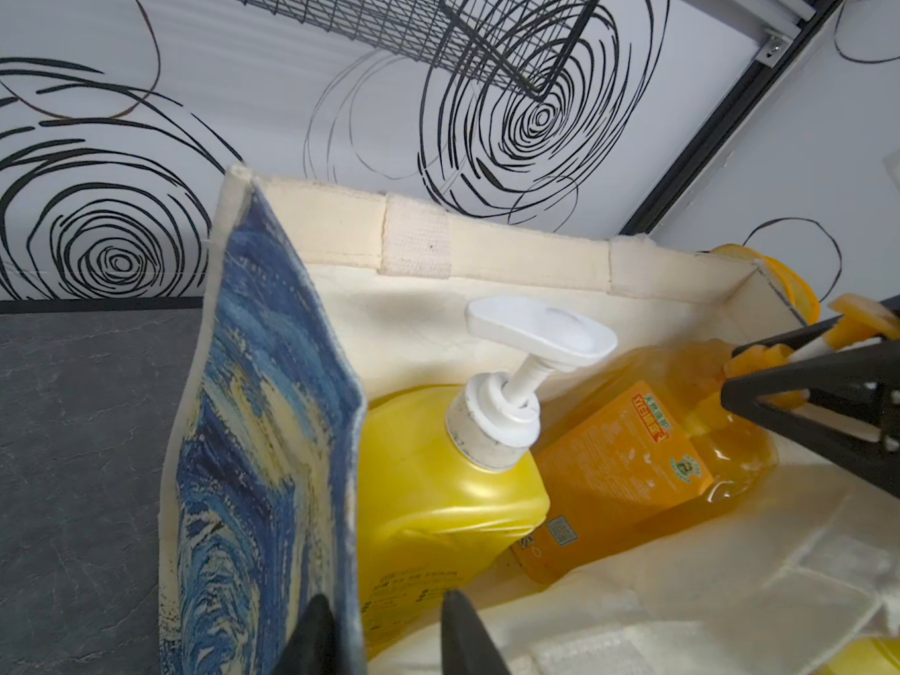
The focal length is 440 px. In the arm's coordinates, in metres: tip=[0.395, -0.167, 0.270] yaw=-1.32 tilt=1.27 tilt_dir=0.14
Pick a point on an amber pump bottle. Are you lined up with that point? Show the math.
Amber pump bottle: pixel (629, 462)
Going straight down, the gripper lands: below the image
Offset right in the image ≈ 0.186 m
Offset up in the image ≈ 0.117 m
Image right, in the arm's axes = (cos(yaw), sin(yaw)) = (cos(-1.32), sin(-1.32)) = (0.248, -0.969)
Image up, in the arm's axes = (-sin(yaw), cos(yaw)) = (0.969, 0.248)
Move = offset right · image right + offset up · image up = 0.186 · (0.248, -0.969) + 0.117 · (0.969, 0.248) = (0.160, -0.151) m
Goal = tip + move = (0.395, -0.167) + (0.160, -0.151) = (0.555, -0.318) m
Distance to move = √(0.160² + (-0.151)²) = 0.220 m
Lined up (within 0.02 m)? 0.220 ≥ 0.02, so no
